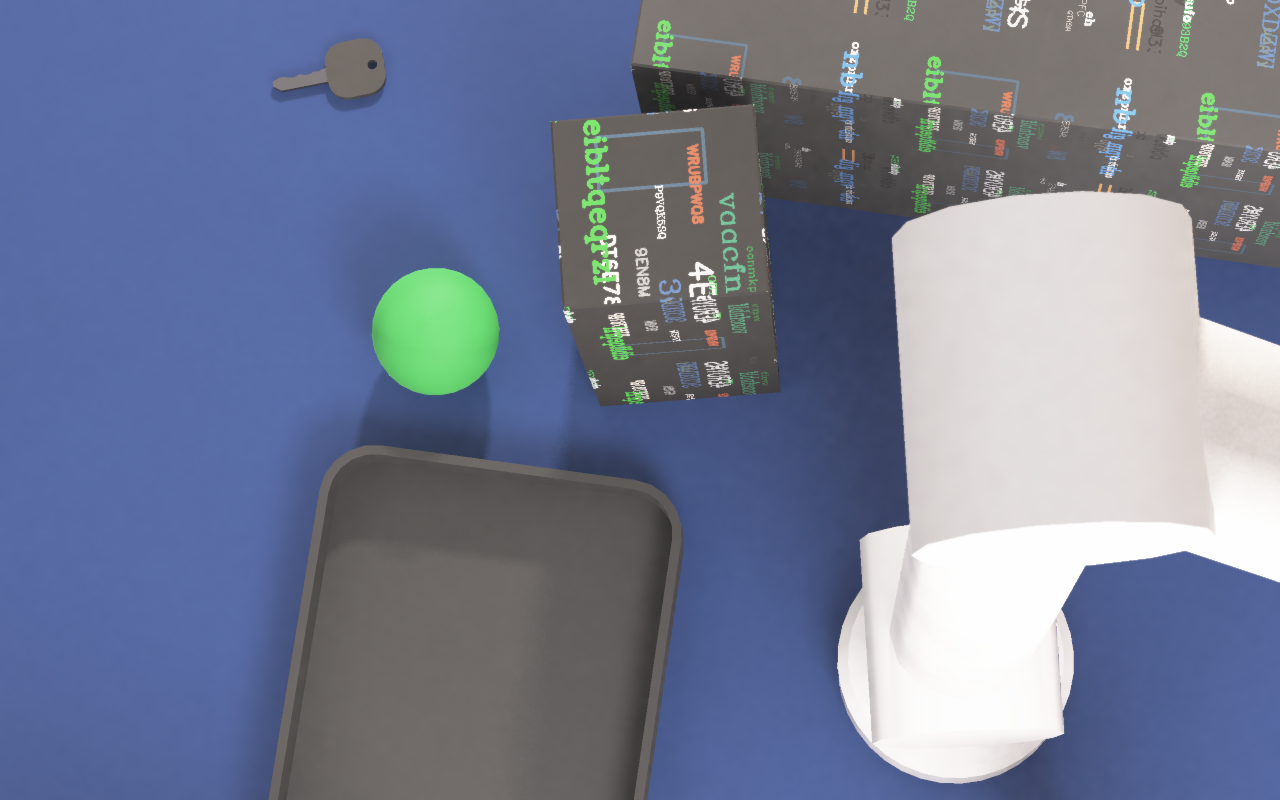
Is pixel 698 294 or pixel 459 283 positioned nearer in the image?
pixel 698 294

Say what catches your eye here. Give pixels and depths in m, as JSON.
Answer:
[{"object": "box", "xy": [666, 254], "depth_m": 1.233}, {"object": "ball", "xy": [435, 331], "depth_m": 1.373}]

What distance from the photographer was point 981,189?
135.8 cm

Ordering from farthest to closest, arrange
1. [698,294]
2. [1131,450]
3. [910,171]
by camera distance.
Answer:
[910,171], [698,294], [1131,450]

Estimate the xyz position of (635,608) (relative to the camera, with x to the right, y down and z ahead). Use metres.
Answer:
(-0.002, 0.082, 1.395)

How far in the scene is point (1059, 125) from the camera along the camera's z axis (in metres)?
1.25

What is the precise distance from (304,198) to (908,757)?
13.13 inches

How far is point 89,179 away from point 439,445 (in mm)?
182

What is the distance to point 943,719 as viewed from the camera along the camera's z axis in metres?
1.24

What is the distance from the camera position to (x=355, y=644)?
139.9 centimetres

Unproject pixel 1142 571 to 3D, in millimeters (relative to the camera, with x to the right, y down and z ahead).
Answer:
(196, 67, 1389)

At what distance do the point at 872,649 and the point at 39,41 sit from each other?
0.44 meters

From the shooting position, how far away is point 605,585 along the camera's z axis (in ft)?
4.59

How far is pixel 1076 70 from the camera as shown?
1.25 metres

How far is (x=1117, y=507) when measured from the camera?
77.3 cm

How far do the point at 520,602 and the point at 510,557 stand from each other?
18mm

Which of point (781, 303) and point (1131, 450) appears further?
point (781, 303)

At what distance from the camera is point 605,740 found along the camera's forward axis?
138.7 cm
